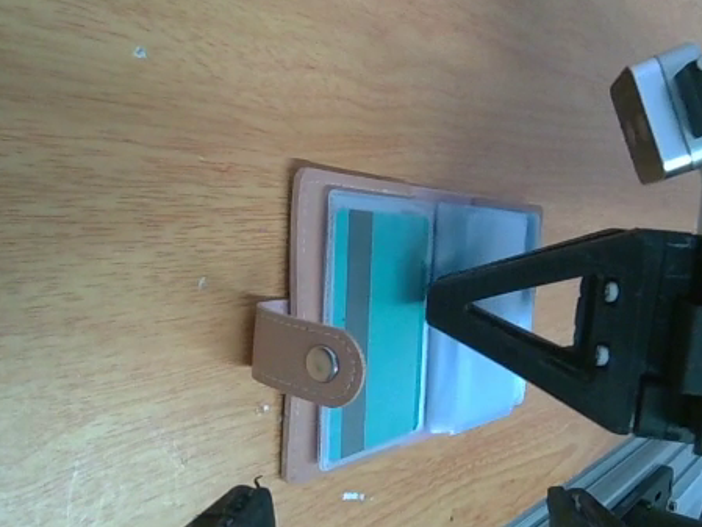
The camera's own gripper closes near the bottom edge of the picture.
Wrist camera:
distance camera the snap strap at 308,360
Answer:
around 16.6 cm
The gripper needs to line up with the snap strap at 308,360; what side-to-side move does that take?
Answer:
2.8 cm left
